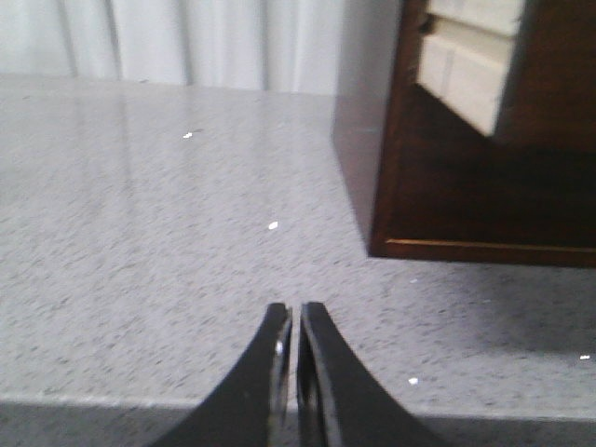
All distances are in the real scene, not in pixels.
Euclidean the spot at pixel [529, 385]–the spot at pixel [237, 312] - 14.7 cm
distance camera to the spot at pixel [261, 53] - 76.9 cm
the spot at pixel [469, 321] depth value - 25.3 cm
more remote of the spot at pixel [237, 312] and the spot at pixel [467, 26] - The spot at pixel [237, 312]
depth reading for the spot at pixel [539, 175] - 27.9 cm
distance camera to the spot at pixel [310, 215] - 36.2 cm
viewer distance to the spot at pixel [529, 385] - 21.4 cm
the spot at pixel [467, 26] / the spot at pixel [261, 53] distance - 61.9 cm
